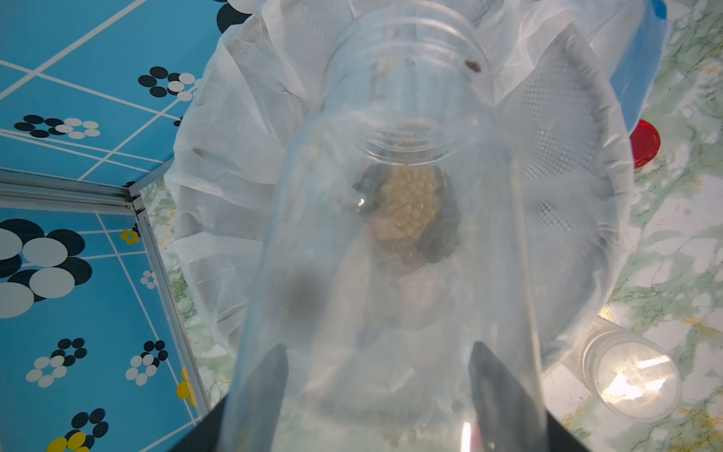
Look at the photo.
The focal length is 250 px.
At what distance from the camera does point column 214, row 79 appear?
a. 9.6cm
b. 15.2cm
c. 6.0cm
d. 24.2cm
b.

At what distance from the camera does point column 107, row 49 appear?
a. 32.5cm
b. 21.6cm
c. 74.0cm
d. 49.1cm
a.

At what distance from the camera does point column 234, row 138 appear?
a. 28.7cm
b. 16.4cm
b.

At what distance from the camera does point column 599, row 384 appear?
a. 30.9cm
b. 57.9cm
a.

At what distance from the camera does point column 238, row 197 appear?
a. 8.2cm
b. 16.4cm
b.

At what distance from the camera does point column 538, row 415 appear?
a. 6.2cm
b. 9.8cm
a.

So how far is point column 107, row 49 from point column 214, row 79?
a. 32.5cm
b. 15.2cm
a.

